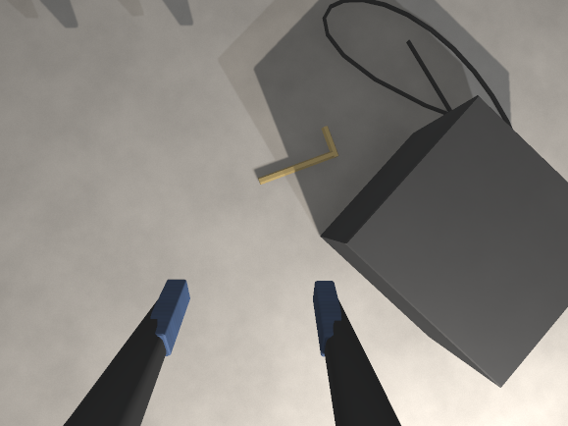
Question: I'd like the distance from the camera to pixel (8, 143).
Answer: 20.9 centimeters

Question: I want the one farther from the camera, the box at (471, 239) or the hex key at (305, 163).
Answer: The hex key

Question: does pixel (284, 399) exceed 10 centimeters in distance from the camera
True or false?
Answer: True

